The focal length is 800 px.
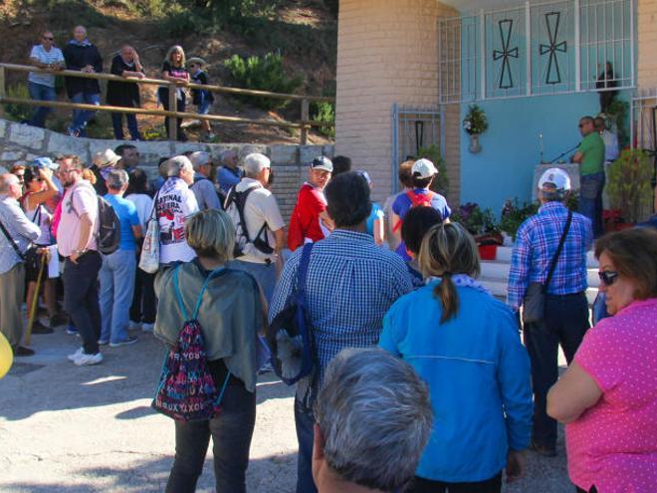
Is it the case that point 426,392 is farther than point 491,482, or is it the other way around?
point 491,482

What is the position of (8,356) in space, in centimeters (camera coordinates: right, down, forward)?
(-92, 31, 226)

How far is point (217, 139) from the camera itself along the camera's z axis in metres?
15.5

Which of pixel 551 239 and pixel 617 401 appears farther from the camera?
pixel 551 239

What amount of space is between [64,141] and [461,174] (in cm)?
576

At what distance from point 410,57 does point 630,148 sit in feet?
10.6

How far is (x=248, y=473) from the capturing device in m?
4.85

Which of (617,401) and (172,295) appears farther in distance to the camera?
(172,295)

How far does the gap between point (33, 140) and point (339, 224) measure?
830 centimetres

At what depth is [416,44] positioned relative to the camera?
11.1 metres

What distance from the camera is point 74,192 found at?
693 centimetres

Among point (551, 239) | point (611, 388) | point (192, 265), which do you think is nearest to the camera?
point (611, 388)

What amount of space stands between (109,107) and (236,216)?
6102 millimetres

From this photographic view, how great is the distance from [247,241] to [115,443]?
2.08 meters

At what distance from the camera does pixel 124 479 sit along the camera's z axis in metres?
4.76

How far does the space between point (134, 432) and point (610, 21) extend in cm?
805

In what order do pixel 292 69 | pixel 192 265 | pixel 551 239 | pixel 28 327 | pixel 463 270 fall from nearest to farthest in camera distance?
pixel 463 270, pixel 192 265, pixel 551 239, pixel 28 327, pixel 292 69

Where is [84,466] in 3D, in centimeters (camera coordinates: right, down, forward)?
(-153, 138, 496)

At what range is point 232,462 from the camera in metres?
3.74

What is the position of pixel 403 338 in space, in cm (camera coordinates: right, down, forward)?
(30, 37, 322)

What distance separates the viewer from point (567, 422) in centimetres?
281

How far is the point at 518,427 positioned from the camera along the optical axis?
10.5ft

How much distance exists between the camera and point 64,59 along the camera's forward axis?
12724mm
